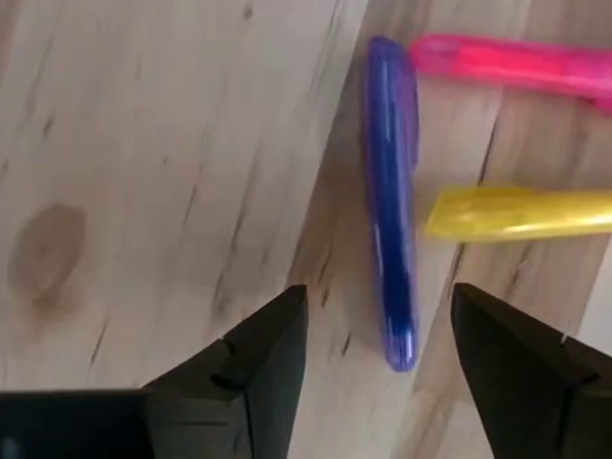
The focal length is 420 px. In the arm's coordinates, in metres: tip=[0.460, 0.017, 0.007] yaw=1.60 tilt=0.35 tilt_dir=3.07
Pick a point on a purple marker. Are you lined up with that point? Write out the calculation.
Purple marker: pixel (392, 193)
Spot straight below the gripper: (383, 299)
Offset right in the picture ~ 0.002 m
Offset up in the picture ~ 0.028 m
Picture right, in the arm's axes = (cos(yaw), sin(yaw)) = (cos(1.60), sin(1.60)) = (-0.029, 1.000)
Picture up, in the arm's axes = (-sin(yaw), cos(yaw)) = (-1.000, -0.029)
Move = offset right * picture right + offset up * picture up = 0.002 * (-0.029, 1.000) + 0.028 * (-1.000, -0.029) = (-0.028, 0.001) m
New position = tip + move = (0.460, 0.017) + (-0.028, 0.001) = (0.432, 0.018) m
Length of the move = sqrt((-0.028)**2 + 0.001**2) = 0.028 m
Lined up (within 0.02 m)? 0.028 >= 0.02, so no
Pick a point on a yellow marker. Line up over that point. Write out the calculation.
Yellow marker: pixel (574, 212)
Spot straight below the gripper: (383, 299)
Offset right in the picture ~ 0.054 m
Offset up in the picture ~ 0.023 m
Picture right, in the arm's axes = (cos(yaw), sin(yaw)) = (cos(1.60), sin(1.60)) = (-0.029, 1.000)
Picture up, in the arm's axes = (-sin(yaw), cos(yaw)) = (-1.000, -0.029)
Move = offset right * picture right + offset up * picture up = 0.054 * (-0.029, 1.000) + 0.023 * (-1.000, -0.029) = (-0.025, 0.053) m
New position = tip + move = (0.460, 0.017) + (-0.025, 0.053) = (0.435, 0.070) m
Length of the move = sqrt((-0.025)**2 + 0.053**2) = 0.059 m
Lined up before moving (within 0.02 m)? 0.059 >= 0.02, so no
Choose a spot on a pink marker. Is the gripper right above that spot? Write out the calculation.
Pink marker: pixel (568, 73)
Spot straight below the gripper: (383, 299)
Offset right in the picture ~ 0.050 m
Offset up in the picture ~ 0.062 m
Picture right, in the arm's axes = (cos(yaw), sin(yaw)) = (cos(1.60), sin(1.60)) = (-0.029, 1.000)
Picture up, in the arm's axes = (-sin(yaw), cos(yaw)) = (-1.000, -0.029)
Move = offset right * picture right + offset up * picture up = 0.050 * (-0.029, 1.000) + 0.062 * (-1.000, -0.029) = (-0.063, 0.048) m
New position = tip + move = (0.460, 0.017) + (-0.063, 0.048) = (0.397, 0.065) m
Length of the move = sqrt((-0.063)**2 + 0.048**2) = 0.079 m
Lined up (within 0.02 m)? 0.079 >= 0.02, so no
